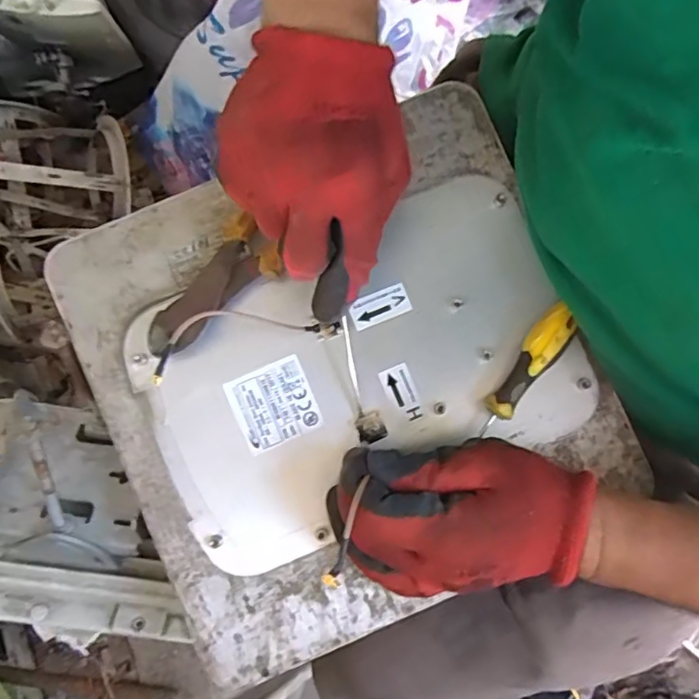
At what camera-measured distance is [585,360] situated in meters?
0.373

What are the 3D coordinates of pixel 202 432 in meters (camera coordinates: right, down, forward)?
(-0.093, 0.053, 0.381)

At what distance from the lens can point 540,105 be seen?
1.101ft

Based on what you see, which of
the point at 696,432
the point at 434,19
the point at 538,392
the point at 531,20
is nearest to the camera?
the point at 696,432

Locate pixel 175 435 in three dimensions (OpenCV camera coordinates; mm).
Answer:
(-110, 55, 381)

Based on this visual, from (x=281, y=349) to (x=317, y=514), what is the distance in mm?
107

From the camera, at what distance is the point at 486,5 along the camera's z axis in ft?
3.020

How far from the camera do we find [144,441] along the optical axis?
382 mm

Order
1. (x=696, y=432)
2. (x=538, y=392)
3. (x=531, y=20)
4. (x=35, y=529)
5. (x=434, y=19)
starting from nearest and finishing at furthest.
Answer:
(x=696, y=432) < (x=538, y=392) < (x=35, y=529) < (x=434, y=19) < (x=531, y=20)

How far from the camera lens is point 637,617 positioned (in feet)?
1.165

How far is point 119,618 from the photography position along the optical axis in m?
0.456

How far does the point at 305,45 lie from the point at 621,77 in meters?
0.148

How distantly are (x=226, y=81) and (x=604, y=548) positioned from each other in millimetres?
644

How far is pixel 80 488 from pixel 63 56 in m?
0.710

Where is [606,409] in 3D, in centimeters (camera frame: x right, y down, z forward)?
(16.5, 3.8, 37.2)

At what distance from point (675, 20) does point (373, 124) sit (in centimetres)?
13.3

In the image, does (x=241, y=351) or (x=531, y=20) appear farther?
(x=531, y=20)

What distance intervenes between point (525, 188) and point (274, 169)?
6.33 inches

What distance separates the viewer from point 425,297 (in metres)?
0.384

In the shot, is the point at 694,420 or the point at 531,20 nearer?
the point at 694,420

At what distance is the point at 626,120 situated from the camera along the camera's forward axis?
0.902 ft

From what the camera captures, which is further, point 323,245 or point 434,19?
point 434,19

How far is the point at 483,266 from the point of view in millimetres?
384
